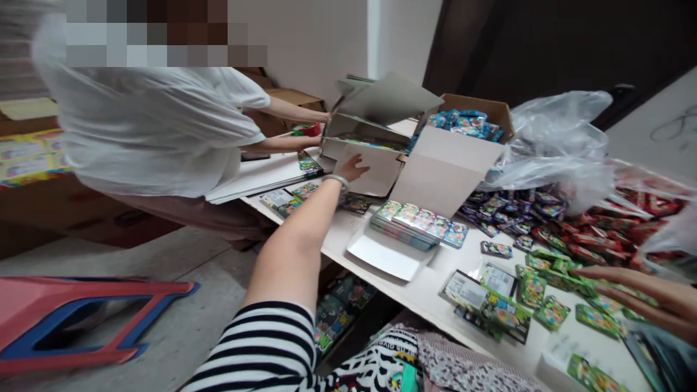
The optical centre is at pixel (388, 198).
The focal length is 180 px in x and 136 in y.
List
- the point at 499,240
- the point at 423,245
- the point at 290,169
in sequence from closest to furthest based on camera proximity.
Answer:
the point at 423,245 < the point at 499,240 < the point at 290,169

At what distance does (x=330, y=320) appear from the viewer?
0.703 metres

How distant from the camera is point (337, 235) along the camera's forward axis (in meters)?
0.504

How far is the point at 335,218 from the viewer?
562mm

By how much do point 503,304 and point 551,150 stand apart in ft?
1.900

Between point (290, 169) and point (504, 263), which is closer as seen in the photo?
point (504, 263)

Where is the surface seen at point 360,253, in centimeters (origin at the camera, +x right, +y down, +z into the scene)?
(-7.5, 19.4, 46.5)

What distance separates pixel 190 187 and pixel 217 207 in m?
0.129

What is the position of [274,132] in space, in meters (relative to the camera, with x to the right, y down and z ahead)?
(-0.877, -0.666, 1.345)

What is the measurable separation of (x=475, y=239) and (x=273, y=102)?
1047 millimetres

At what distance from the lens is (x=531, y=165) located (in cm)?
50.2

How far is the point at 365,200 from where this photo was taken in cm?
60.6

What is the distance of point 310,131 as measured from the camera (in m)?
0.907

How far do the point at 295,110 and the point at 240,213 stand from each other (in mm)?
595

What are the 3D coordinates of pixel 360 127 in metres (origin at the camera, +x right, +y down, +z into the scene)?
(-0.104, -0.335, 0.632)

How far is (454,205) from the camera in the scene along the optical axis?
44.2cm

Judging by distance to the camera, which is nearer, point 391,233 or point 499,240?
point 391,233

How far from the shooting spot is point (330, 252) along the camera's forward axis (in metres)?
0.461

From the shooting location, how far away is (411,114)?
0.567 meters

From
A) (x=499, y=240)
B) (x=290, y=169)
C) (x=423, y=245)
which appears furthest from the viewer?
(x=290, y=169)

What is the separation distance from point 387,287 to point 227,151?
67.4 cm

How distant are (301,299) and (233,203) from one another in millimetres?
631
